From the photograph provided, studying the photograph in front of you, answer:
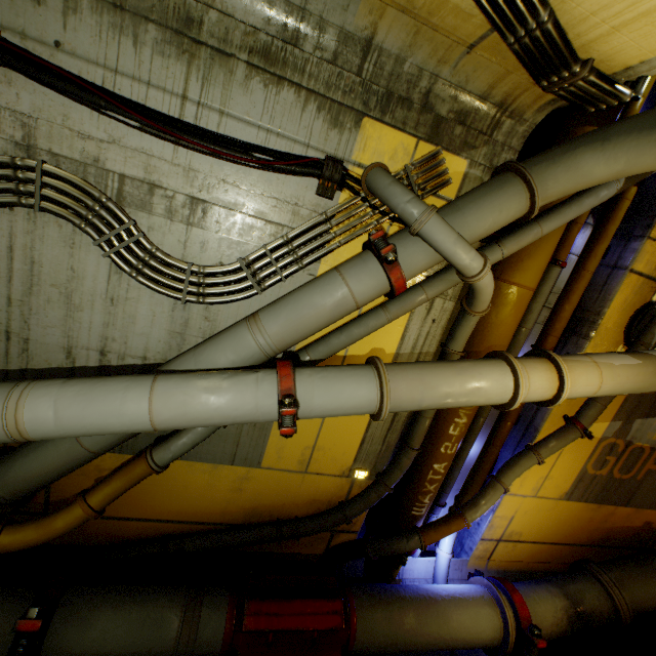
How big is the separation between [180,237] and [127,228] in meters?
0.48

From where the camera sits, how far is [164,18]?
2834mm

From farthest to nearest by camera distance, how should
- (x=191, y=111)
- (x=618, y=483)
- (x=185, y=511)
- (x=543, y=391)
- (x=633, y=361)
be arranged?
1. (x=618, y=483)
2. (x=185, y=511)
3. (x=633, y=361)
4. (x=543, y=391)
5. (x=191, y=111)

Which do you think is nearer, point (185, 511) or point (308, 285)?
point (308, 285)

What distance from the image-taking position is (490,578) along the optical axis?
18.0 feet

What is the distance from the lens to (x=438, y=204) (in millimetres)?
3818

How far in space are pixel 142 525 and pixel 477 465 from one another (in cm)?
519

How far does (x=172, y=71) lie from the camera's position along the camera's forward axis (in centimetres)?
296

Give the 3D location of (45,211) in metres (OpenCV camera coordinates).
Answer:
(-2.65, -1.09, 3.08)

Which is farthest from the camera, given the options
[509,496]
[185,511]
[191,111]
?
[509,496]

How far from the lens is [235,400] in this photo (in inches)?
111

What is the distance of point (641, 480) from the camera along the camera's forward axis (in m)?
6.34

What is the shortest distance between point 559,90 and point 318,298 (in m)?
2.92

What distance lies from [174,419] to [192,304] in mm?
1392

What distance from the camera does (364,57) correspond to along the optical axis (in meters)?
3.17

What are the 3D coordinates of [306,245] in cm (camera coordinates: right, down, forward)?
(-23, -92, 364)

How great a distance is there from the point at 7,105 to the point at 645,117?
5393 mm

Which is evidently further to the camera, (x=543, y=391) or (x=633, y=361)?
(x=633, y=361)

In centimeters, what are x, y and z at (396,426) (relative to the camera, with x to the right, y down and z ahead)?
(99, 144, 478)

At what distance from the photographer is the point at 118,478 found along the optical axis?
3.38 meters

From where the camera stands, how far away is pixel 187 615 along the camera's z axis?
12.3ft

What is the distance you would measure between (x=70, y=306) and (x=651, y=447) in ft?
30.8

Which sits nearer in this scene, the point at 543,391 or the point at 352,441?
the point at 543,391
